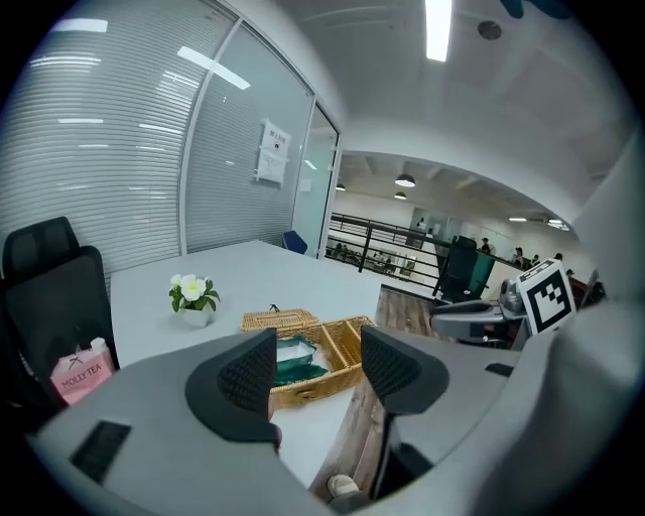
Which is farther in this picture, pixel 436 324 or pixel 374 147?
pixel 374 147

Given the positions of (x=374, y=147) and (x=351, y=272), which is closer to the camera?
(x=351, y=272)

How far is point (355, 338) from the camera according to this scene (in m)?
0.317

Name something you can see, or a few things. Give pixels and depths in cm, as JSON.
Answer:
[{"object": "box", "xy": [343, 343], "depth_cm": 34.6}]

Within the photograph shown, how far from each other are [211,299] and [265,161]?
112.2 cm

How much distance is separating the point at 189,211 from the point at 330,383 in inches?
39.33

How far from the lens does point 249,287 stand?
0.558 metres

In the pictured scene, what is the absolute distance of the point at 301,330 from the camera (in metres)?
0.312

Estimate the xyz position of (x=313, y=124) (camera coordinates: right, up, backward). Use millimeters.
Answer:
(-86, 1538, -1486)

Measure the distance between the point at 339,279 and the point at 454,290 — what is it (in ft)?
6.148

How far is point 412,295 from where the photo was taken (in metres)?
2.231

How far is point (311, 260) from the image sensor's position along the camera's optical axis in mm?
967

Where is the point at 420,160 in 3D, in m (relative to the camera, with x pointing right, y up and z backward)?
(1.503, 1.410, -1.849)

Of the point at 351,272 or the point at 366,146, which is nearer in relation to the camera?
the point at 351,272

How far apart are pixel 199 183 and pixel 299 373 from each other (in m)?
1.003

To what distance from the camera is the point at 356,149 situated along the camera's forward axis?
215.7 centimetres

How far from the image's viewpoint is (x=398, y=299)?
85.11 inches

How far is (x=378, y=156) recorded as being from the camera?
2156 mm
